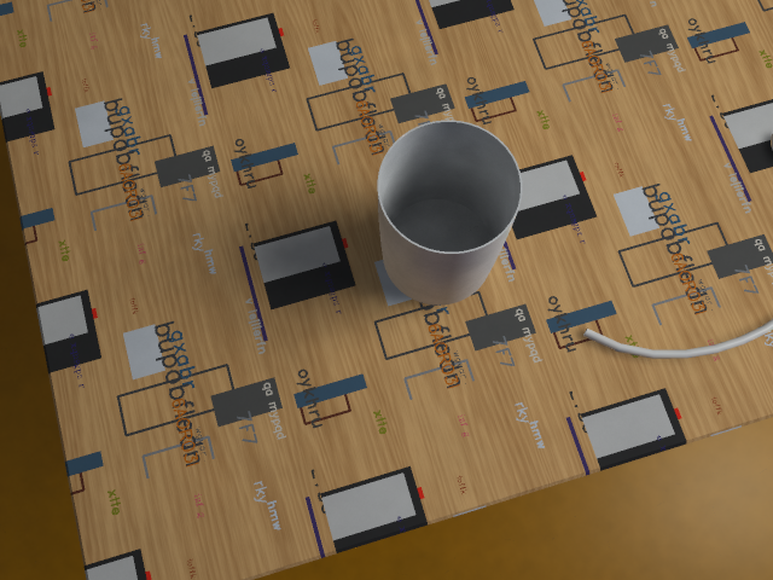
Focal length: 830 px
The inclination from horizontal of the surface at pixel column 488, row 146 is 90 degrees.
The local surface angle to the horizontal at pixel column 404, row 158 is 89 degrees.
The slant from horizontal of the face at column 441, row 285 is 89 degrees.
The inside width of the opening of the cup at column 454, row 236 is 7.5 cm.
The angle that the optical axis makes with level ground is 73 degrees.
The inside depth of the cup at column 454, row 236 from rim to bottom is 10.2 cm.
